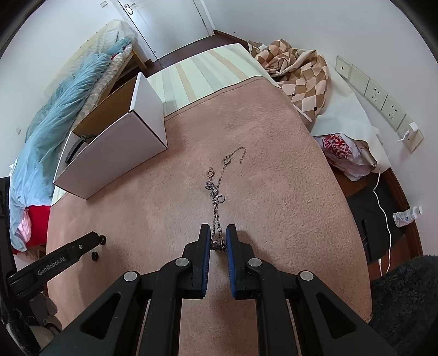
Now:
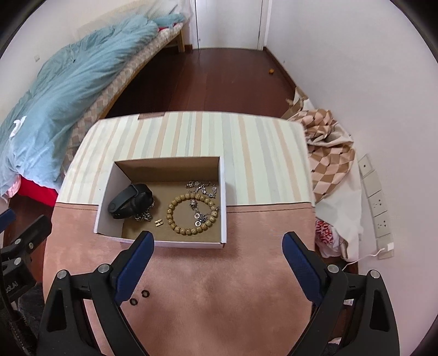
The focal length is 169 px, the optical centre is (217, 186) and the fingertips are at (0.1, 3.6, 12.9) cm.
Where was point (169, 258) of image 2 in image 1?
[119, 187]
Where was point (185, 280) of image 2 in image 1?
[134, 202]
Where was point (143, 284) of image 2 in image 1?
[99, 228]
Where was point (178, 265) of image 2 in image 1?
[126, 189]
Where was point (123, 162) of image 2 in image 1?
[75, 128]
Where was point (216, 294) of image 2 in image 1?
[168, 203]
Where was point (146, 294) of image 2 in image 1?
[103, 240]
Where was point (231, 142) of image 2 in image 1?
[170, 78]
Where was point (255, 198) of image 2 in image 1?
[195, 96]
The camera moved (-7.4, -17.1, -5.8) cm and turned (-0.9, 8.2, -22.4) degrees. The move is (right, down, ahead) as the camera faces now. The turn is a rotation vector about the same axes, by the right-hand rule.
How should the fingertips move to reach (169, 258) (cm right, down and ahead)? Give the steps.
In image 1: (119, 187)
Lens distortion: too large to triangulate
Estimated depth ≈ 23.9 cm
Right of the camera ≈ -7.5 cm
Down from the camera ≈ 11.3 cm
From the fingertips = (right, down, depth) - fingertips = (-7.5, 11.3, 23.9) - (0.1, 3.6, 12.9) = (-7.6, 7.7, 11.0) cm
Between the fingers? no
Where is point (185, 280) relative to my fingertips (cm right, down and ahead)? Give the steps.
In image 1: (134, 202)
Lens distortion: too large to triangulate
Estimated depth ≈ 22.5 cm
Right of the camera ≈ -4.9 cm
Down from the camera ≈ 14.2 cm
From the fingertips = (right, down, depth) - fingertips = (-4.9, 14.2, 22.5) - (0.1, 3.6, 12.9) = (-5.0, 10.6, 9.6) cm
Between the fingers? no
